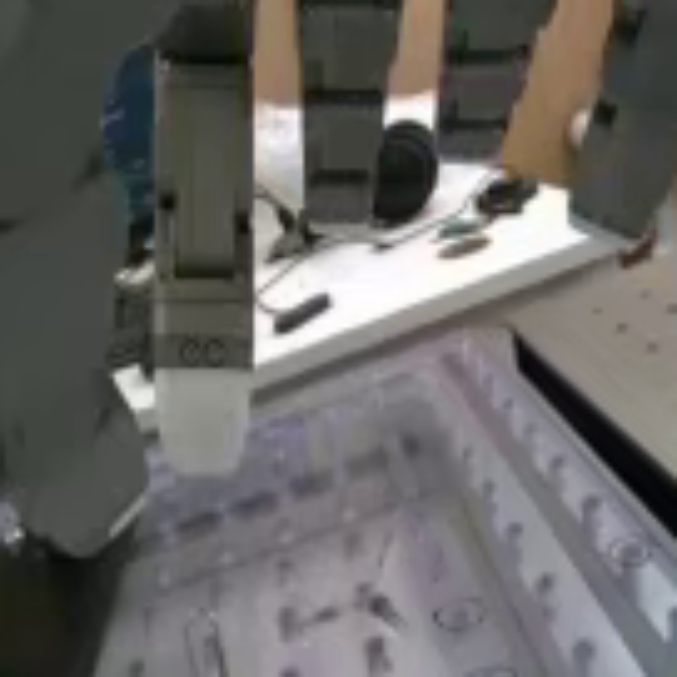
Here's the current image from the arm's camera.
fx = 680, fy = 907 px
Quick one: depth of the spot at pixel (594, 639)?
I'd estimate 16.9 cm.
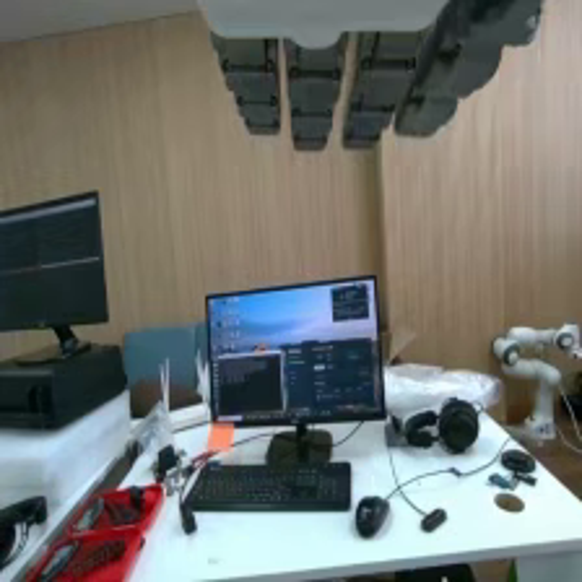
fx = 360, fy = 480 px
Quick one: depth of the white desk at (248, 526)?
I'd estimate 84.9 cm.
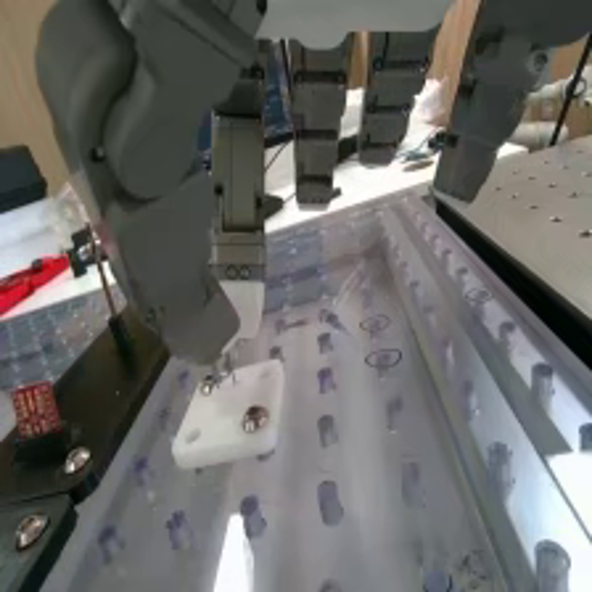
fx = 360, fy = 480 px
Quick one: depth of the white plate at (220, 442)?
I'd estimate 12.9 cm.
